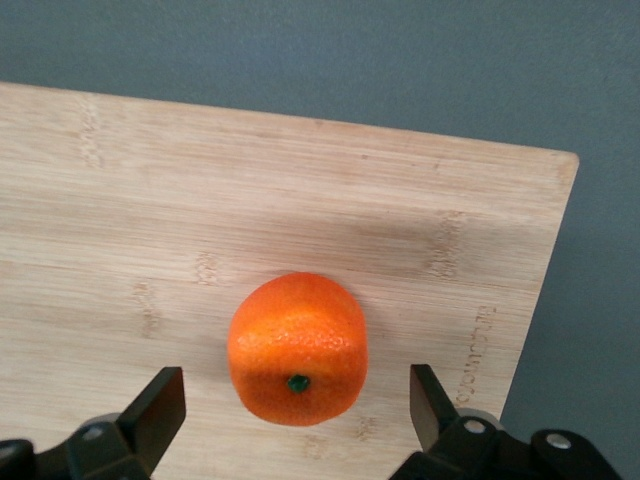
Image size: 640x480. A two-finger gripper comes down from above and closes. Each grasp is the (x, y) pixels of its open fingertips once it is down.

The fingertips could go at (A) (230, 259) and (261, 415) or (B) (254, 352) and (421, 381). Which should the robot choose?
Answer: A

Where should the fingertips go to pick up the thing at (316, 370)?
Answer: [[211, 328], [385, 352]]

